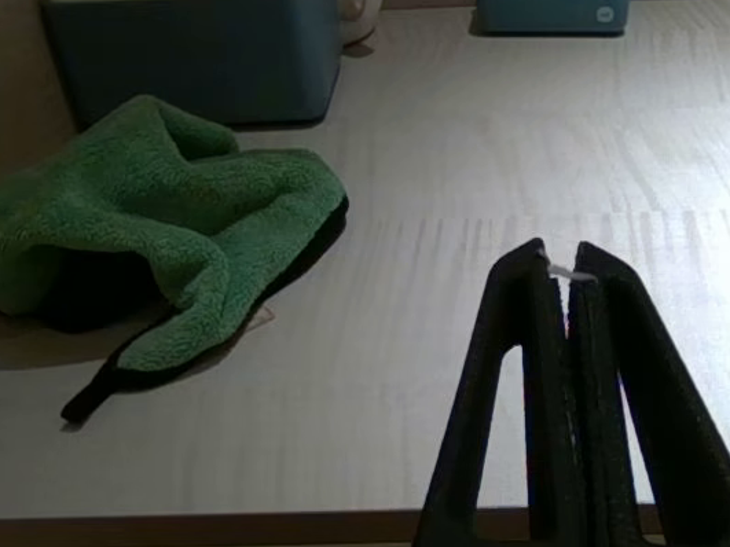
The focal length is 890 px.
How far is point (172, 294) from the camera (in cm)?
41.3
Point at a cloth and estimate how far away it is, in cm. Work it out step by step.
Pixel: (162, 215)
Edge pixels: (31, 315), (281, 150)
Size in pixels = sqrt((281 - 31)^2 + (315 - 150)^2) = 300 px
True size ≈ 14.8 cm
Depth = focal length * true size / size in pixels = 890 * 14.8 / 300 = 43.9 cm
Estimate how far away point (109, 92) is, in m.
0.562
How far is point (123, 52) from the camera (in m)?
0.545
